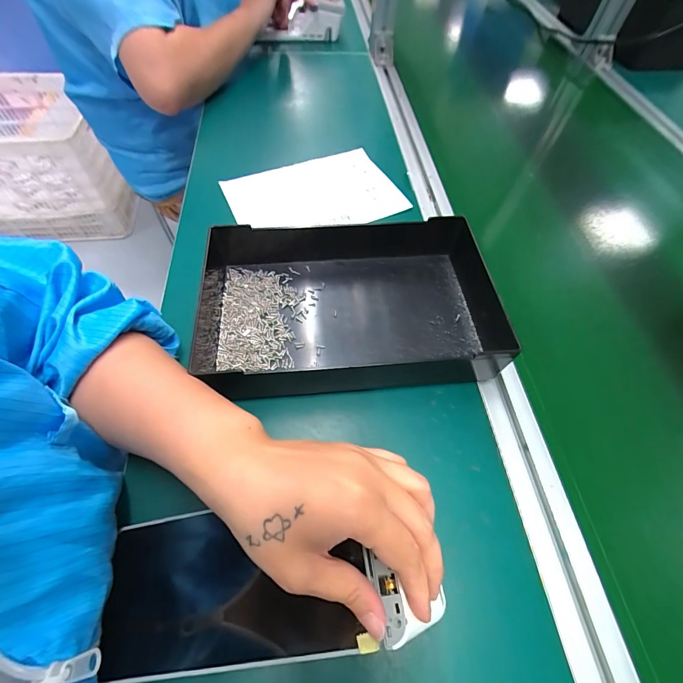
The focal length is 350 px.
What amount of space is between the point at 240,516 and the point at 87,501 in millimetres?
107

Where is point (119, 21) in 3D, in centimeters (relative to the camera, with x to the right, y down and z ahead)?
(-28.1, -40.5, 44.0)

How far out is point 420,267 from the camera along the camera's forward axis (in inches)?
15.09

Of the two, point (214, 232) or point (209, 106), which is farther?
point (209, 106)

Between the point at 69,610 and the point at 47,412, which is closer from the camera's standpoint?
the point at 69,610

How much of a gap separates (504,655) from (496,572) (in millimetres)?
44

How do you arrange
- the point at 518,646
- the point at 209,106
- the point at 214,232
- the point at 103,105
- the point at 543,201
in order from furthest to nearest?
the point at 543,201
the point at 103,105
the point at 209,106
the point at 214,232
the point at 518,646

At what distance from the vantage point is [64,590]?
0.563 ft

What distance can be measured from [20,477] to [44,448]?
0.023 m

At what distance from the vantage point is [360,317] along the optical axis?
13.60 inches

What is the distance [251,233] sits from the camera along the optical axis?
34.7 centimetres

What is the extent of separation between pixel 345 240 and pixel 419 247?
84mm

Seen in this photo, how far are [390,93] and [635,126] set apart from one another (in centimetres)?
75.2

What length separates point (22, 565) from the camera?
0.161 meters

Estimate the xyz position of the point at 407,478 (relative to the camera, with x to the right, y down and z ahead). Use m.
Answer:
(0.036, 0.075, 0.190)

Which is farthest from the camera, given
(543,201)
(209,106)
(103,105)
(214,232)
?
(543,201)

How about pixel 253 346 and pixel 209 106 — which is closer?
pixel 253 346

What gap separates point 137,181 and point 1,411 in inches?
32.59

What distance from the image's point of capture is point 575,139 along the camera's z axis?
0.923 metres

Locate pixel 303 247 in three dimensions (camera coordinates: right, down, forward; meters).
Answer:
(-0.040, -0.100, 0.369)

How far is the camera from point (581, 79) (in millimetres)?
776

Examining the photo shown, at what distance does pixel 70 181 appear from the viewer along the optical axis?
120.5 cm

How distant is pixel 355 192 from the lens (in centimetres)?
48.7
